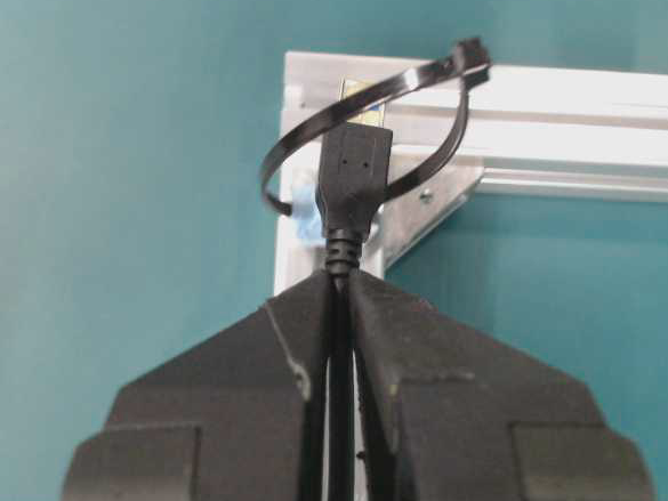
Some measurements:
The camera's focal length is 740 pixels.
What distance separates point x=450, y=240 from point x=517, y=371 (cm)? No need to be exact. Somewhere around 14 cm.
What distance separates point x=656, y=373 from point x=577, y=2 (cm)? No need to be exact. Somewhere around 13 cm.
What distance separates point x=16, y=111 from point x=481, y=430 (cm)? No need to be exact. Somewhere around 20 cm.
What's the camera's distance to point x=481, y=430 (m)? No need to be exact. Close to 0.07 m.
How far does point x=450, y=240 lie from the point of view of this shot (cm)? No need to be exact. About 23 cm.
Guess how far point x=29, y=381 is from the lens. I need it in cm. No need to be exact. Maybe 21 cm.
